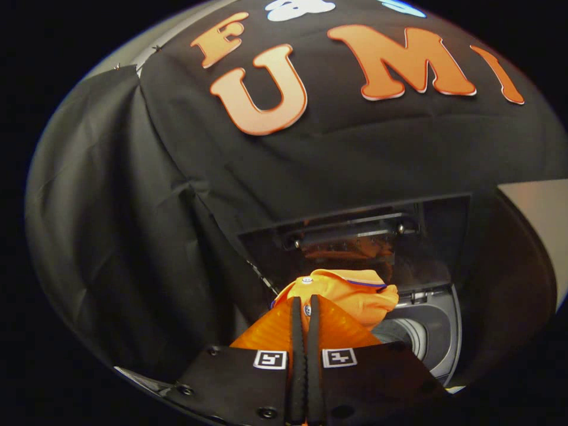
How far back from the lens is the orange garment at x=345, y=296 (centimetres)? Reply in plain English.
The orange garment at x=345, y=296 has a depth from the camera of 13.3cm.
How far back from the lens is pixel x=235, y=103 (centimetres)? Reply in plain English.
Pixel x=235, y=103 has a depth from the camera of 52.0cm.
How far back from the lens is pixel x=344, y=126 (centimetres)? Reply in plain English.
Pixel x=344, y=126 has a depth from the camera of 47.0cm.
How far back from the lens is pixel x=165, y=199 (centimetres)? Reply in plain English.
Pixel x=165, y=199 has a depth from the camera of 62.5cm.
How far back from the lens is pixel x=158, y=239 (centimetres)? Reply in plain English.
Pixel x=158, y=239 has a depth from the camera of 58.1cm.
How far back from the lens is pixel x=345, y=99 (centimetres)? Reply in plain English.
Pixel x=345, y=99 has a depth from the camera of 41.6cm.
